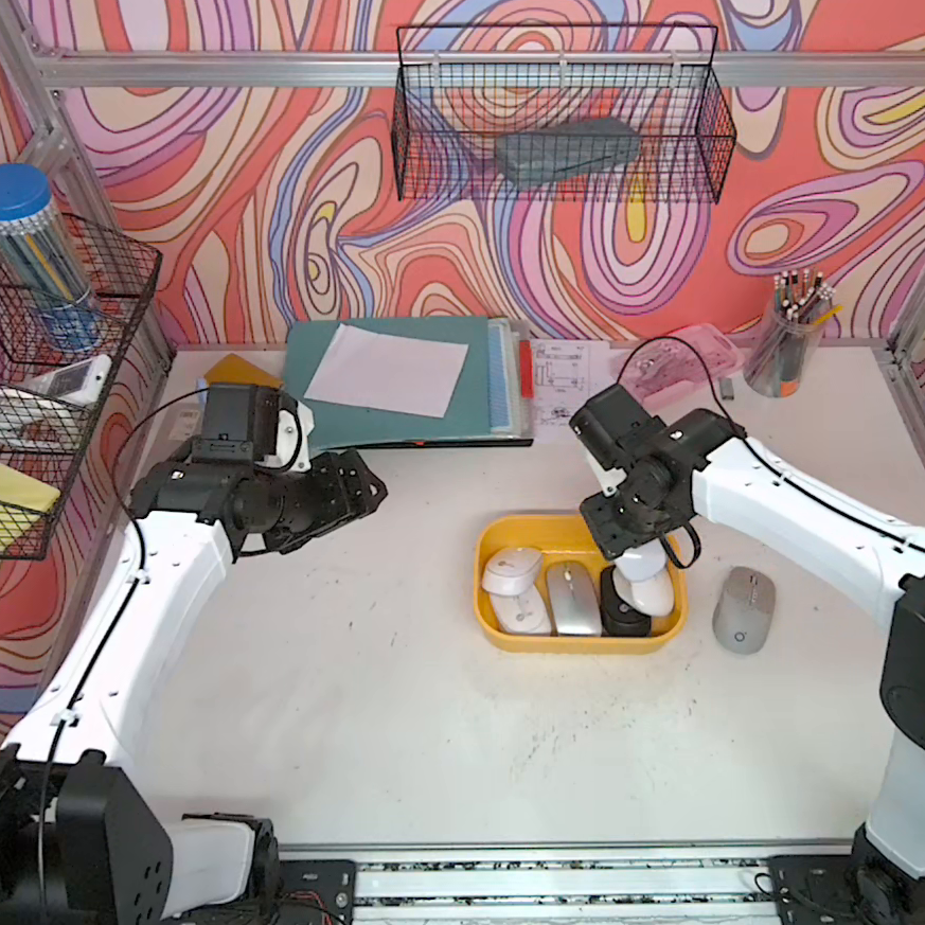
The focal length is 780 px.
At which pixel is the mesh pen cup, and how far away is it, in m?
(777, 365), 1.140 m
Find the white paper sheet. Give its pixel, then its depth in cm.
(370, 369), 116.6 cm
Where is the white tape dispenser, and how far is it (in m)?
(43, 409), 0.718 m
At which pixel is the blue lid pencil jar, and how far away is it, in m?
(27, 227), 0.724 m
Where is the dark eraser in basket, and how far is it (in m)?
(529, 157), 0.904 m
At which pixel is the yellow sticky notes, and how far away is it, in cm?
(3, 504), 64.0 cm
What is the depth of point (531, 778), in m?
0.83
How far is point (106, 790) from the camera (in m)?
0.40
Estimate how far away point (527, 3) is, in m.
0.89
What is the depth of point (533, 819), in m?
0.81
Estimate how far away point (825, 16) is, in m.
0.90
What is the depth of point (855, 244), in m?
1.14
